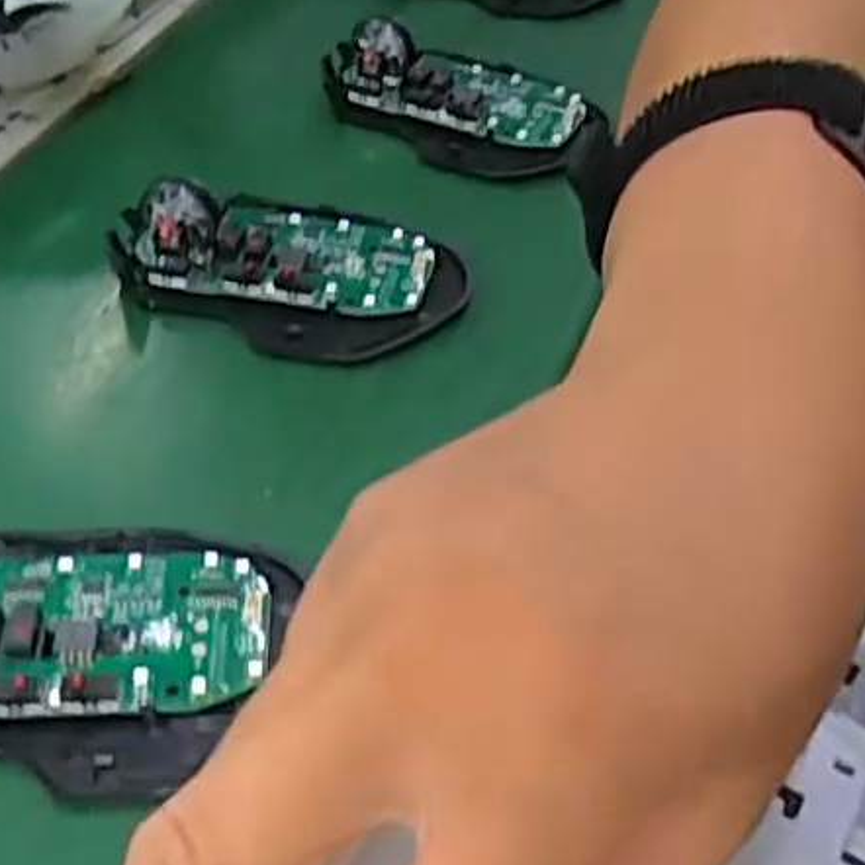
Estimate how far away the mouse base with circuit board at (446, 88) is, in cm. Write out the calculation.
Endpoints: (323, 58), (571, 153)
Real size: about 10.4 cm
Size in the image = sqrt((571 - 323)^2 + (153 - 58)^2) = 266 px
Focal length: about 1160 px
Depth = focal length * real size / size in the image = 1160 * 10.4 / 266 = 45.4 cm
